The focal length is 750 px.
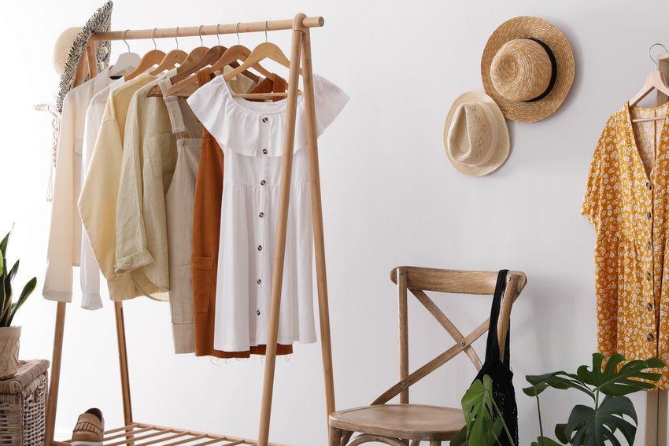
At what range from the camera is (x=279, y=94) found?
2318 millimetres

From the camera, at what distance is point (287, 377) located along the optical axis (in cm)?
300

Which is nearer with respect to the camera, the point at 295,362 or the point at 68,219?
the point at 68,219

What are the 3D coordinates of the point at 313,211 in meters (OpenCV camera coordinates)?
(-0.06, -0.03, 2.23)

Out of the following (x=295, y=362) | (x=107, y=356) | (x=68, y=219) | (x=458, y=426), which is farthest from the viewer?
(x=107, y=356)

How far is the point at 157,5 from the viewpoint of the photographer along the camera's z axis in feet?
11.0

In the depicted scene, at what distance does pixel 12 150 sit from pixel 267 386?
7.92ft

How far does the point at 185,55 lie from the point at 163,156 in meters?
0.37

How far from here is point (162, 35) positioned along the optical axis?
7.93 feet

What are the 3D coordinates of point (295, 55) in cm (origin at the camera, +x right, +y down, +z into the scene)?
(-11, -47, 212)

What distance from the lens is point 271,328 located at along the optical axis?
207 cm

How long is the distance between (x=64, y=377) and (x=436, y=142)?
2.18 m

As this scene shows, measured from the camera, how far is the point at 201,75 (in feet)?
7.64

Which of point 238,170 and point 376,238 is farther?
point 376,238

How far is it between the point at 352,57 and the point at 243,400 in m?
1.46

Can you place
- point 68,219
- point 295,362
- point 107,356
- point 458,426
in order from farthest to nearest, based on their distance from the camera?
point 107,356 > point 295,362 > point 68,219 > point 458,426

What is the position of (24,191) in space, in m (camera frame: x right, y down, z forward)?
(-1.55, -0.16, 3.80)

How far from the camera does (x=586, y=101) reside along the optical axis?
239cm

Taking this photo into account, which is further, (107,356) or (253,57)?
(107,356)

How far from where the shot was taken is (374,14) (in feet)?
9.22

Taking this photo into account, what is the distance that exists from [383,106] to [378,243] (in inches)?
20.1

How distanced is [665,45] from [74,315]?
280cm

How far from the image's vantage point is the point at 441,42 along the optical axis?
2.67 m
